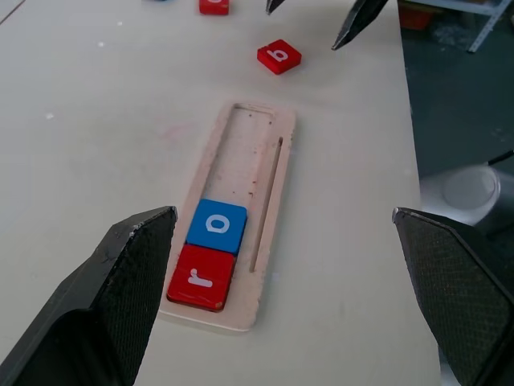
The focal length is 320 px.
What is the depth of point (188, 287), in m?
0.167
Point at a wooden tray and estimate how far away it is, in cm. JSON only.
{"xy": [243, 164], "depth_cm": 22.1}
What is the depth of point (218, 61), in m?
0.280
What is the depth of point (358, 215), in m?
0.212
